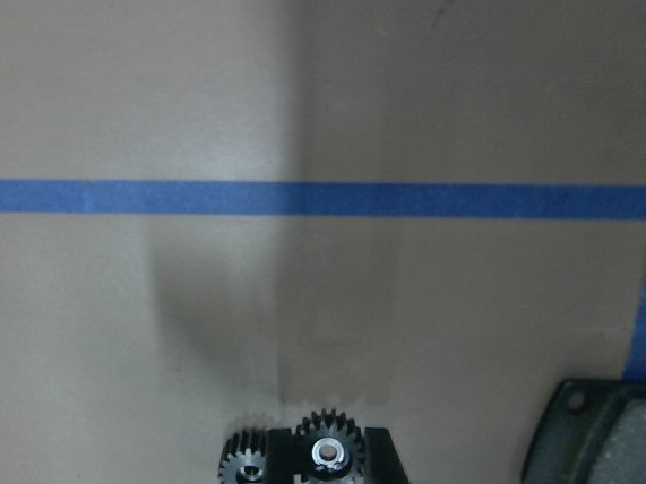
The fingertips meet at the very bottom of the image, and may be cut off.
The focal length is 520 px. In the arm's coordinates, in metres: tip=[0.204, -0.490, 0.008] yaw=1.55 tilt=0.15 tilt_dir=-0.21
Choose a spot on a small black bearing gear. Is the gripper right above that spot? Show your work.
Small black bearing gear: pixel (326, 449)
Going straight down, the gripper lands at: (327, 461)
Offset right in the picture ≈ 0.000 m
Offset up in the picture ≈ 0.008 m
Picture right, in the arm's axes = (cos(yaw), sin(yaw)) = (cos(1.55), sin(1.55)) = (0.021, 1.000)
Picture up, in the arm's axes = (-sin(yaw), cos(yaw)) = (-1.000, 0.021)
Move = offset right · picture right + offset up · picture up = 0.000 · (0.021, 1.000) + 0.008 · (-1.000, 0.021) = (-0.008, 0.000) m
New position = tip + move = (0.204, -0.490) + (-0.008, 0.000) = (0.196, -0.490) m
Length of the move = √((-0.008)² + 0.000²) = 0.008 m
Lined up (within 0.02 m)? 0.008 < 0.02, so yes
